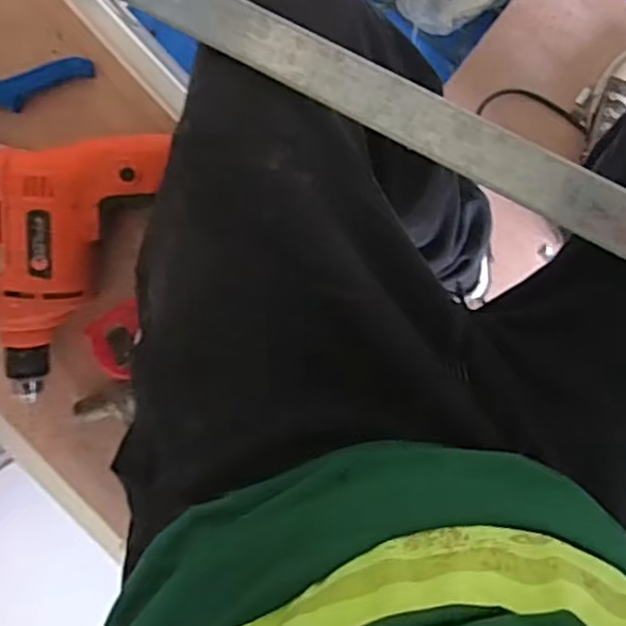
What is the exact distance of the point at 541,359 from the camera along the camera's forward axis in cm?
43.4

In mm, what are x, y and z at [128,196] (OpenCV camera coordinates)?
(-146, -98, 586)

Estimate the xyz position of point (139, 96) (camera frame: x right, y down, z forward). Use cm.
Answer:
(-14.3, -18.7, 60.0)

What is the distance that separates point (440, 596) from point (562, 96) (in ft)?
2.36

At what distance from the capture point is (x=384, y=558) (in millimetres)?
344

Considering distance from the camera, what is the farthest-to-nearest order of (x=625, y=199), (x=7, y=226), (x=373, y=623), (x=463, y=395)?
1. (x=7, y=226)
2. (x=463, y=395)
3. (x=625, y=199)
4. (x=373, y=623)

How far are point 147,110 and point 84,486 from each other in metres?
0.34

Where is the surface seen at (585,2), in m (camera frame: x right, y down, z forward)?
(0.357, -0.410, 0.815)

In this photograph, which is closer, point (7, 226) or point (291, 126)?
point (291, 126)

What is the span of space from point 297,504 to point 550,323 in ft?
0.63

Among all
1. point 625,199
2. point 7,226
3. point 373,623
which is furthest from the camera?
point 7,226

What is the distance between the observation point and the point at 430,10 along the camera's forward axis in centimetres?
136.2

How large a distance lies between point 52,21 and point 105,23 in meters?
0.04

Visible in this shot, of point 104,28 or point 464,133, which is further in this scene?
point 104,28

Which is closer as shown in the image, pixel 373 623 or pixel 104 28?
pixel 373 623

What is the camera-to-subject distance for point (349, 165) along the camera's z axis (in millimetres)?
461

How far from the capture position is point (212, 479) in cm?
46.9

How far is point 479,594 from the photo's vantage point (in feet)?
1.06

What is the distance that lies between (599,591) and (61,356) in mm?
499

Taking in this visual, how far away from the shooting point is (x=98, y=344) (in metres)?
0.61

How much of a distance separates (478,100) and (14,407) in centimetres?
60.6

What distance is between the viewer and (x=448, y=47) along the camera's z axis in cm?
135.6

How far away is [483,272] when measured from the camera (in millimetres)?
845
